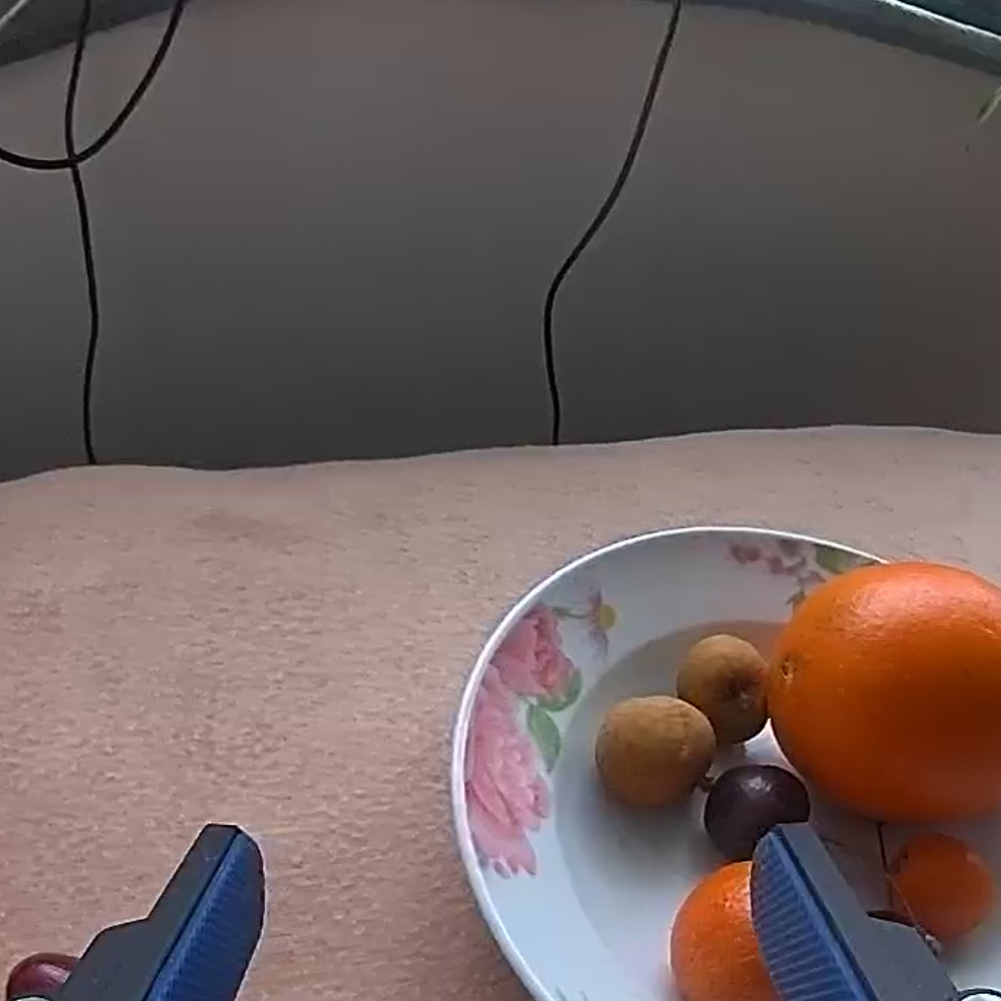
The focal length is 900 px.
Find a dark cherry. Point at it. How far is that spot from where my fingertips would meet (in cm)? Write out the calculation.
Where the fingertips would meet: at (505, 839), depth ≈ 13.1 cm
Dark cherry: at (755, 798), depth ≈ 19.7 cm
Ahead = object depth − fingertip depth = 19.7 − 13.1 = 6.6 cm
Right of the fingertips ≈ 5.7 cm
Down from the fingertips ≈ 0.9 cm
Total distance = √(ahead² + right² + down²) = √(6.6² + 5.7² + 0.9²) = 8.8 cm
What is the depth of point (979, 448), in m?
0.382
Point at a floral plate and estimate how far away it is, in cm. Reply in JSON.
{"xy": [578, 883], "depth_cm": 18.2}
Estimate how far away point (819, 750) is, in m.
0.193
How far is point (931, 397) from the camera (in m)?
0.562
